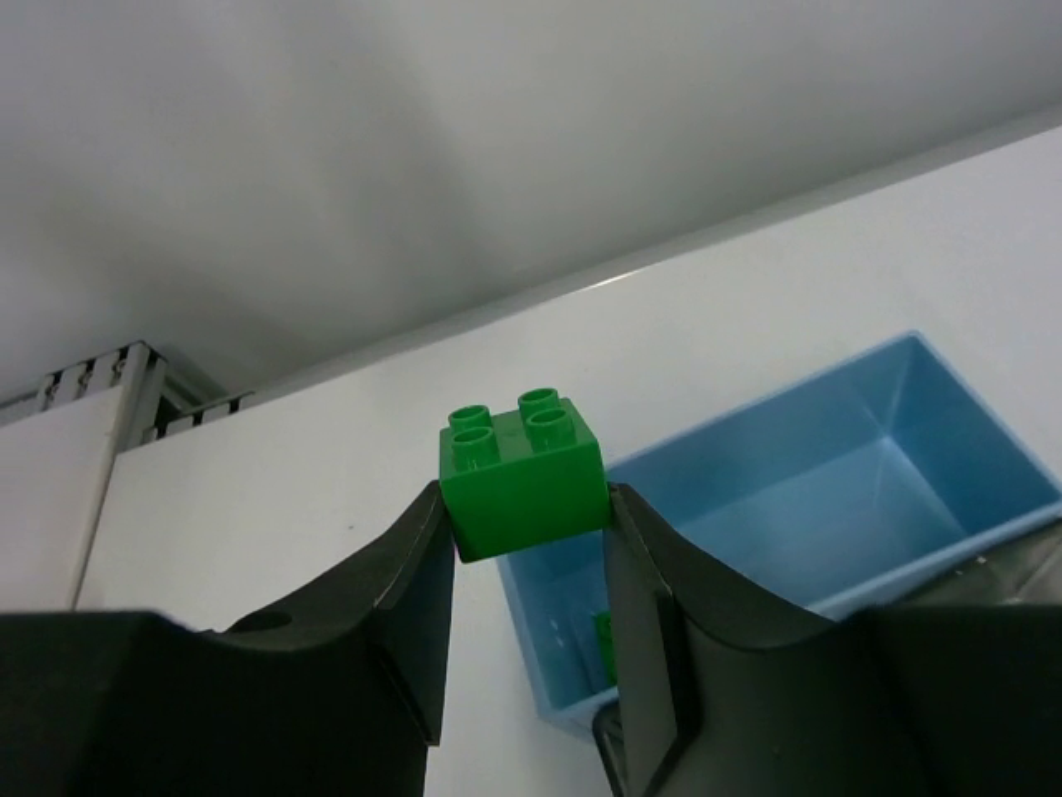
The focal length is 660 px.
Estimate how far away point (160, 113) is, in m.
0.373
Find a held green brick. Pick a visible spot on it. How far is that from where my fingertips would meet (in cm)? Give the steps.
Where the fingertips would meet: at (530, 501), depth ≈ 14.9 cm
Held green brick: at (518, 474), depth ≈ 12.5 cm
Ahead = object depth - fingertip depth = 12.5 - 14.9 = -2.4 cm
Right of the fingertips ≈ -0.2 cm
Down from the fingertips ≈ -0.9 cm
Total distance = √(ahead² + right² + down²) = √((-2.4)² + (-0.2)² + (-0.9)²) = 2.6 cm
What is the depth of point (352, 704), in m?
0.061
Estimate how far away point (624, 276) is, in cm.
38.3
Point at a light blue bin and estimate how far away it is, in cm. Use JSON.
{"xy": [930, 500], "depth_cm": 25.8}
